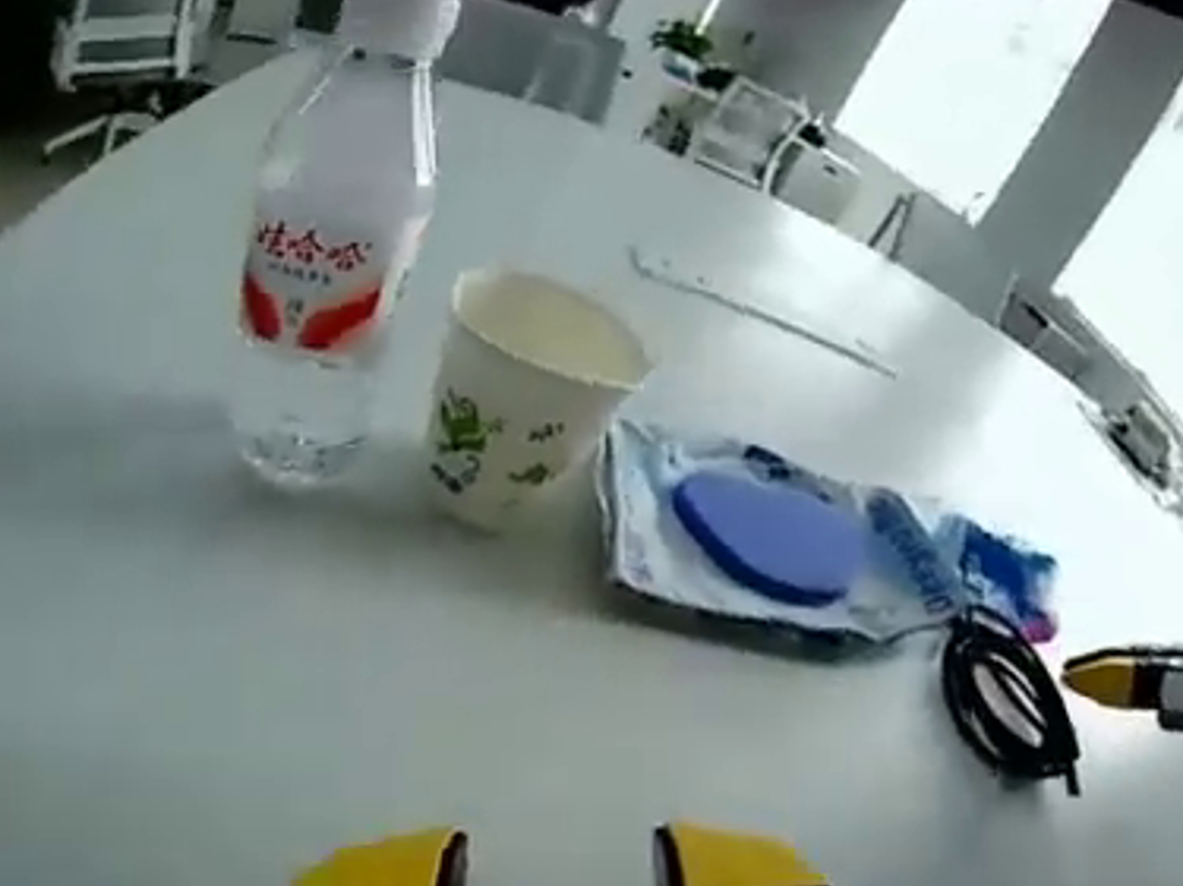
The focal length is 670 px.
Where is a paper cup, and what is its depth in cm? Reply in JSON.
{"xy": [518, 395], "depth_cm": 20.6}
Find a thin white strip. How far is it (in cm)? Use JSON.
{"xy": [761, 307], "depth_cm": 55.3}
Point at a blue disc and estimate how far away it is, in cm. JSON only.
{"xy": [761, 531], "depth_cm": 30.2}
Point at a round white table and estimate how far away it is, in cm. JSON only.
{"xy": [105, 704], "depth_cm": 15.5}
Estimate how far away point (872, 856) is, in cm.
21.5
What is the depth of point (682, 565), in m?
0.275
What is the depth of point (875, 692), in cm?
27.6
